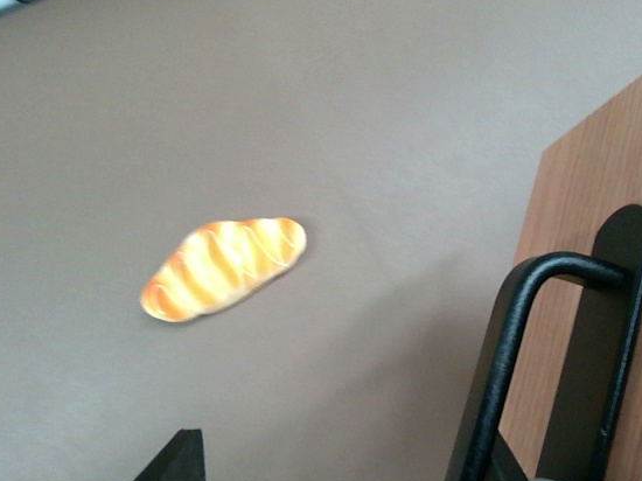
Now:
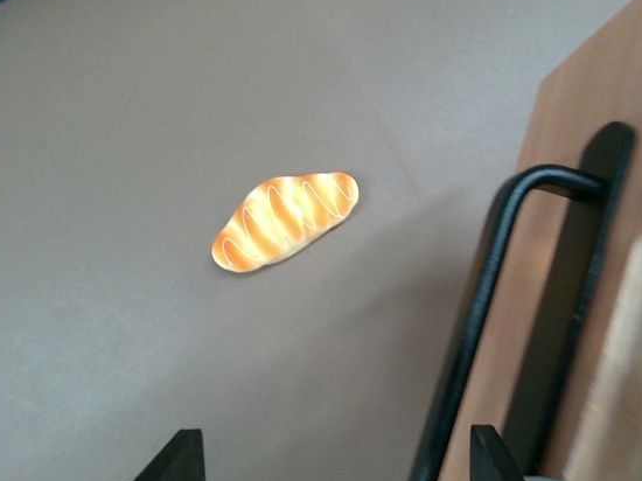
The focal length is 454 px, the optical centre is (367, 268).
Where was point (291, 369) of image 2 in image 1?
[225, 431]
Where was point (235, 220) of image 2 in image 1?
[168, 266]
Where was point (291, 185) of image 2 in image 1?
[230, 230]
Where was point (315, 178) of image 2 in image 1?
[257, 223]
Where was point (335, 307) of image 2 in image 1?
[277, 363]
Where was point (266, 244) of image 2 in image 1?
[202, 292]
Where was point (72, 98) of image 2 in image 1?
[9, 135]
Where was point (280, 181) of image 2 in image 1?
[219, 226]
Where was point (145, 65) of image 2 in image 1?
[89, 105]
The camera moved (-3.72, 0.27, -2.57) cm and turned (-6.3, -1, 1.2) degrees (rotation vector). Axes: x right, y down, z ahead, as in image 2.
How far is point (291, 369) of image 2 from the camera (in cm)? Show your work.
Same point in image 1: (225, 431)
Lens distortion: small
Corrected for the turn = (225, 431) rotated by (6.3, 1, -1.2) degrees = (241, 379)
Parallax in x = 241 - 291 = -50 px
Pixels from centre = 241 - 367 = -126 px
Depth = (focal length × move right - pixels from centre × move ahead) / parallax = (454 × (-3.72) - (-126) × (-2.57)) / (-50) = (-1688.88 - 323.82) / (-50) = -2012.7 / (-50) = 40.3 cm
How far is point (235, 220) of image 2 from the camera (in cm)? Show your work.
Same point in image 1: (168, 266)
Lens distortion: small
Corrected for the turn = (168, 266) rotated by (6.3, 1, -1.2) degrees = (176, 220)
Parallax in x = 176 - 235 = -59 px
Pixels from centre = 176 - 367 = -191 px
Depth = (focal length × move right - pixels from centre × move ahead) / parallax = (454 × (-3.72) - (-191) × (-2.57)) / (-59) = (-1688.88 - 490.87) / (-59) = -2179.75 / (-59) = 36.9 cm
